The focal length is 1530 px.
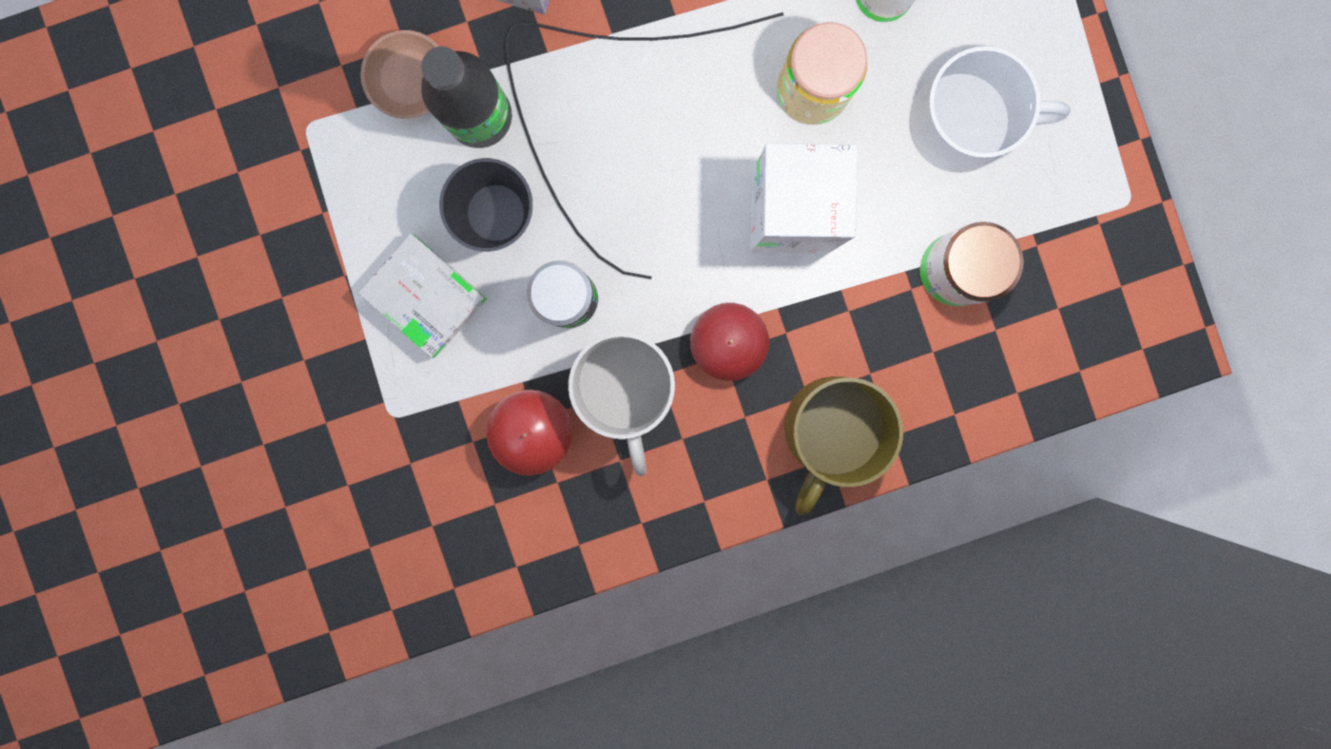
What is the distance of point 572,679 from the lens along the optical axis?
2.064 m

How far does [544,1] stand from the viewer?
1.341 metres

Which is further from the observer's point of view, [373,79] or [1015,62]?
[373,79]

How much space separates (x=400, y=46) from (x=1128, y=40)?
3.648 feet

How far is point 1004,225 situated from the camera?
1373 millimetres

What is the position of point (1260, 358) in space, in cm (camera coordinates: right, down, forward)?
(80.1, -2.1, 205.9)

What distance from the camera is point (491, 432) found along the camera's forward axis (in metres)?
1.320

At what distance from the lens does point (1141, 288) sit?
4.509ft

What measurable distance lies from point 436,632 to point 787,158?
537 millimetres

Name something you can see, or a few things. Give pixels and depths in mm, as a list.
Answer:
- can (562, 295): 1240 mm
- bottle (465, 97): 1198 mm

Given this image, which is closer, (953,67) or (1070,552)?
(953,67)

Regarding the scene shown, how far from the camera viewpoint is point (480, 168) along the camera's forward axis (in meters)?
1.314

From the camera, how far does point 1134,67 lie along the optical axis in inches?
80.88

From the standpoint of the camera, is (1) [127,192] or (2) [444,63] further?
(1) [127,192]

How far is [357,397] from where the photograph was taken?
54.13 inches

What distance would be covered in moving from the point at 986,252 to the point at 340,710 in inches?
47.56

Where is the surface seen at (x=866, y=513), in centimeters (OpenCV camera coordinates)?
(27.1, 18.8, 206.2)

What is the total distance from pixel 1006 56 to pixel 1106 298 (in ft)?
0.823
